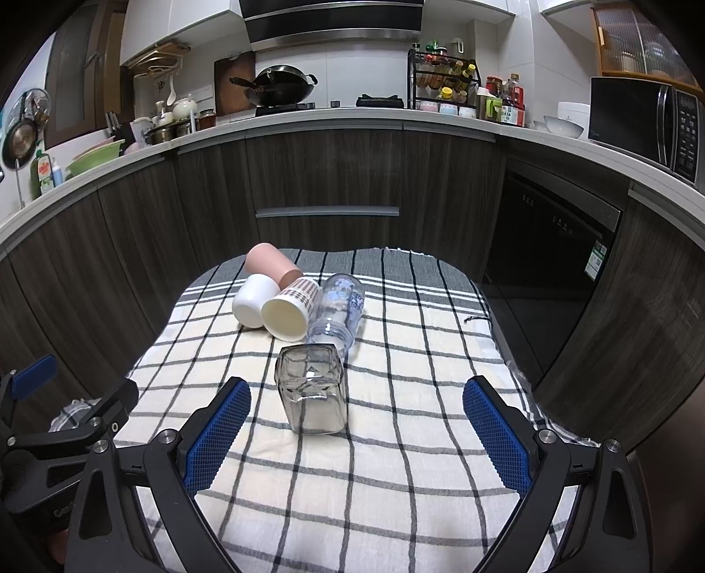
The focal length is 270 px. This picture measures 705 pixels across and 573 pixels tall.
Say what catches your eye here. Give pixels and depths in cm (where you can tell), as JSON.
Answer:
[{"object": "square clear glass cup", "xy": [314, 392]}, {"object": "checked cloth", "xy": [397, 441], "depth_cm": 26.2}]

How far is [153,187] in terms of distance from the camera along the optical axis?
0.785 meters

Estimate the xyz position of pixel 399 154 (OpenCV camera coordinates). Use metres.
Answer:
(0.156, -0.540, 0.873)

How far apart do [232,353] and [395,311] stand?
10.47 inches

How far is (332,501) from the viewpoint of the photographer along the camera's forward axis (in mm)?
206

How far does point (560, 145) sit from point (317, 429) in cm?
79.8

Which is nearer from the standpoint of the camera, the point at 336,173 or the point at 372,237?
the point at 336,173

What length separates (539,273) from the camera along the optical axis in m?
0.678

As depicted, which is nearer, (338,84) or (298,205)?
(298,205)

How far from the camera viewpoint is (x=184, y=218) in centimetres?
103.6

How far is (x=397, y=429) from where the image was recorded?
0.904 ft

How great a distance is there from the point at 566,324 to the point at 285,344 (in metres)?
0.662

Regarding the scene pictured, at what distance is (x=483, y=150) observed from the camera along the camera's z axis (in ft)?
2.680

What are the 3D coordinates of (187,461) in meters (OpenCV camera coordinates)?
(-0.049, 0.046, 0.057)

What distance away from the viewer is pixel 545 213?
61.3 cm

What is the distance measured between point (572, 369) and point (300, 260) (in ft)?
2.332

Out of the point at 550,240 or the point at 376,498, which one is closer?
the point at 376,498

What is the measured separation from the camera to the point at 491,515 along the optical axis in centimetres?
16.9
